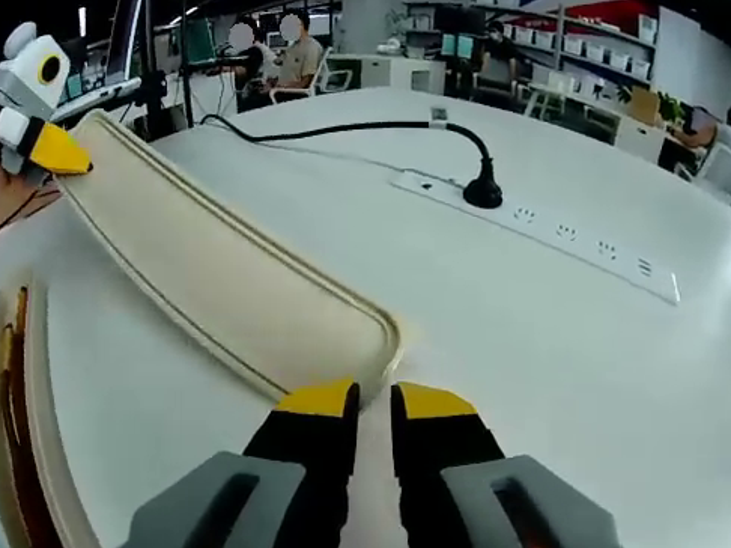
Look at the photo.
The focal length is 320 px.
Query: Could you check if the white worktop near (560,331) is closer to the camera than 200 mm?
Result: Yes
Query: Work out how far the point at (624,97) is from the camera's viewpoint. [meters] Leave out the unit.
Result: 1.682
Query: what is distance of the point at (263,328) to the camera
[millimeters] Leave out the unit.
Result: 140
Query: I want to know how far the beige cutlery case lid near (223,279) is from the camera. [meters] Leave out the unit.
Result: 0.143
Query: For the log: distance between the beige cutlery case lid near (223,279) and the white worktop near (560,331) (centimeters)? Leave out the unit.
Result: 18.3
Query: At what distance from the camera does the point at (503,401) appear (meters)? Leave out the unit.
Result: 0.127
